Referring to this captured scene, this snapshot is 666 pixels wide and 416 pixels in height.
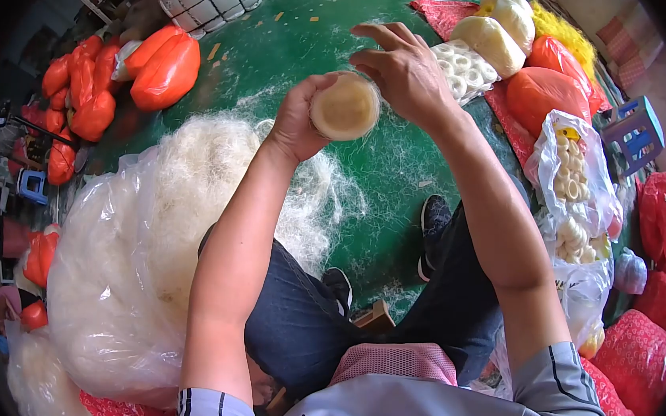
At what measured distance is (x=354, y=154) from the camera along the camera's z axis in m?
0.885

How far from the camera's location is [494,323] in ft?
0.999

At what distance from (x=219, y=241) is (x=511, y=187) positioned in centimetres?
35.2

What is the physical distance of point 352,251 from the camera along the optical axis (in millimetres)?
821

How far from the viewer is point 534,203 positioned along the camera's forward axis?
0.774 m

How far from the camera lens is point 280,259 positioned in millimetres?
377

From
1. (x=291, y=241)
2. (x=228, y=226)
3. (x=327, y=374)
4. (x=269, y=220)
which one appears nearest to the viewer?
(x=228, y=226)

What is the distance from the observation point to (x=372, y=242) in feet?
2.681

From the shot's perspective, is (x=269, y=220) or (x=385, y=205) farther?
(x=385, y=205)

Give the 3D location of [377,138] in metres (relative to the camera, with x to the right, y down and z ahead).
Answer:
(0.167, -0.263, 0.884)

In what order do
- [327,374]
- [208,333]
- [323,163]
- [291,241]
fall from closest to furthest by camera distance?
[208,333] → [327,374] → [291,241] → [323,163]

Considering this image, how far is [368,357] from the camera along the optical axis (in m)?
0.322

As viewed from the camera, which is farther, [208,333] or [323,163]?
[323,163]

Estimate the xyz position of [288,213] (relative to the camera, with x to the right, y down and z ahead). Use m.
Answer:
(-0.133, 0.015, 0.724)

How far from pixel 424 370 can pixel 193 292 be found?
1.119ft

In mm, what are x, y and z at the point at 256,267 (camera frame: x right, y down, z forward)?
(-94, 73, 283)

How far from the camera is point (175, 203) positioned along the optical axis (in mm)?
636

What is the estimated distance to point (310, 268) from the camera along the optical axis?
78.9cm

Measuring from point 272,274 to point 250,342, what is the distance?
0.131 metres

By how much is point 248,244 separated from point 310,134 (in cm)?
16.2

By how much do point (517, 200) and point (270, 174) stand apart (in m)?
0.304

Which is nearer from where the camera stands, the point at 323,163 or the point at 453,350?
the point at 453,350

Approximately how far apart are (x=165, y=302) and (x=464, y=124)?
706mm
